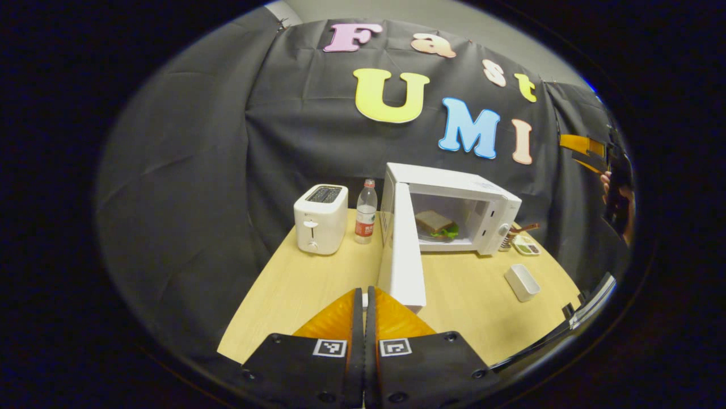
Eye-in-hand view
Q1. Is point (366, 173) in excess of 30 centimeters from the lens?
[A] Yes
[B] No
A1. [A] Yes

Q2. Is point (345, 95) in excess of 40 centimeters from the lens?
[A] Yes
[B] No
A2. [A] Yes

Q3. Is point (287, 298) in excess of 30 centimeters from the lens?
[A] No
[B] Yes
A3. [B] Yes

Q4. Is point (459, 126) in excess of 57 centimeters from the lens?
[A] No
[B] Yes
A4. [B] Yes

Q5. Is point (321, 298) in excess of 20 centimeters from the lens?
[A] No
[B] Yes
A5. [B] Yes

